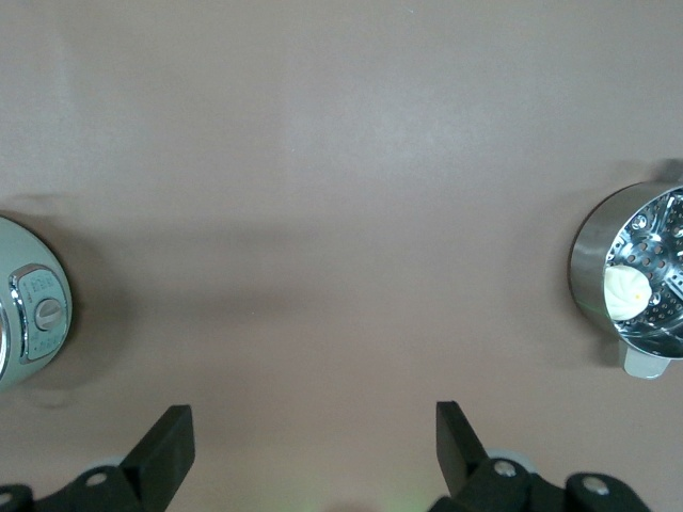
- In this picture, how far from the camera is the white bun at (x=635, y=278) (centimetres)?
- 57.4 centimetres
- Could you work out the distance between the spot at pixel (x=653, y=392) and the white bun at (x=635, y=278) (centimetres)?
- 21.6 centimetres
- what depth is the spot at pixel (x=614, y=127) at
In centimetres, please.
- 56.7 centimetres
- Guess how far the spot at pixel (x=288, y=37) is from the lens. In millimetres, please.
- 537 millimetres
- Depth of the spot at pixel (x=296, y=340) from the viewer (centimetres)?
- 62.3 centimetres
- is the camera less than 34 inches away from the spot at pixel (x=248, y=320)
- yep
